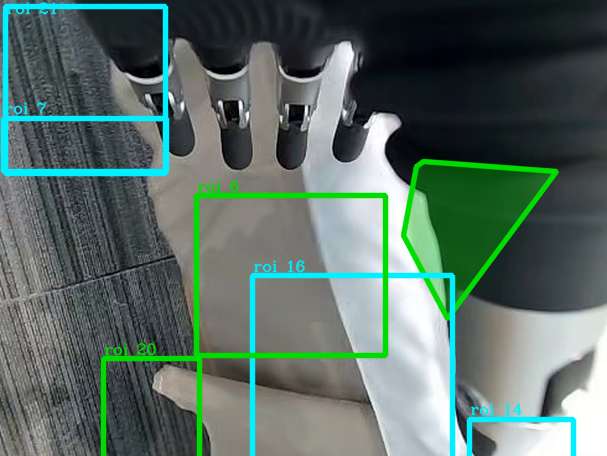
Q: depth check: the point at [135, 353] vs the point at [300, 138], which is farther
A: the point at [135, 353]
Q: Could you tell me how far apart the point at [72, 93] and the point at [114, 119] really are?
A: about 3.0 inches
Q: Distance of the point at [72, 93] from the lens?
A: about 26.6 inches
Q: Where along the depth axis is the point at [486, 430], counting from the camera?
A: about 3.1 inches
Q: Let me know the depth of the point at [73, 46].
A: about 26.8 inches
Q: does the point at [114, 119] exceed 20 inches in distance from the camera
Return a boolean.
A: true
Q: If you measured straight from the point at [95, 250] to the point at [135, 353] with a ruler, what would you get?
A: about 7.9 inches
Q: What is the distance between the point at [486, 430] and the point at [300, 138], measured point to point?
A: about 4.8 inches
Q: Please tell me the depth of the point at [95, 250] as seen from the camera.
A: about 26.5 inches
